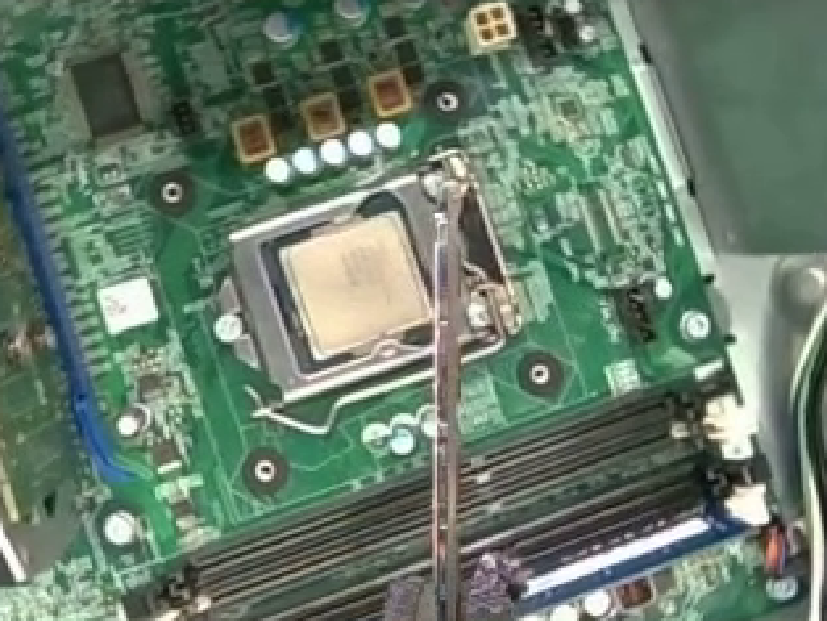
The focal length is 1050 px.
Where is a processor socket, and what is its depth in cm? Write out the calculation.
Location: (330, 280)
Opposite edges: (247, 326), (497, 243)
Apparent span = sqrt((497 - 247)^2 + (326 - 243)^2) = 263 px
True span ≈ 6.8 cm
Distance from the camera = focal length * true span / apparent span = 1050 * 6.8 / 263 = 27.1 cm
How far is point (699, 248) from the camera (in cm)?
28.7
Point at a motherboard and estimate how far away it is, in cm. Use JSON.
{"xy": [56, 235], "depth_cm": 26.7}
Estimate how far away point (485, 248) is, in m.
0.272
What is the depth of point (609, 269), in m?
0.276
